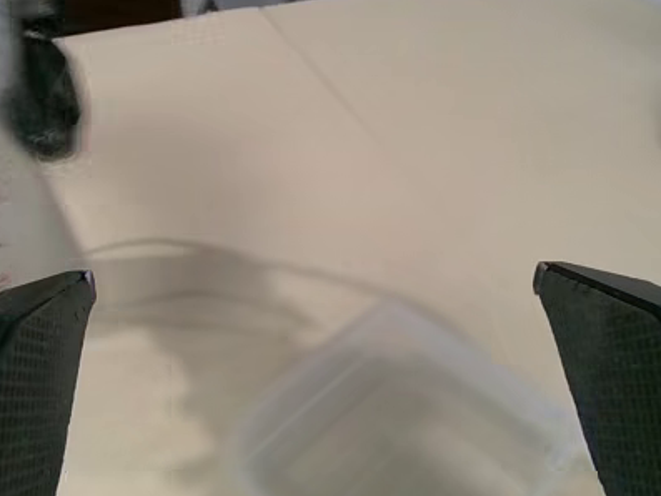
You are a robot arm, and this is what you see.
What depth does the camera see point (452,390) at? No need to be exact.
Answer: 32 cm
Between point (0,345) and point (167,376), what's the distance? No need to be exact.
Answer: 26 cm
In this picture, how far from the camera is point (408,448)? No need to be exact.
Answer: 30 cm
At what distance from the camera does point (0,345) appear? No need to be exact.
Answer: 7 cm
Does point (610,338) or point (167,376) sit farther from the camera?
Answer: Point (167,376)
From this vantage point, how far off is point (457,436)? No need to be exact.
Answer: 30 cm
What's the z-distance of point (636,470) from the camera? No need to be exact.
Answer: 8 cm
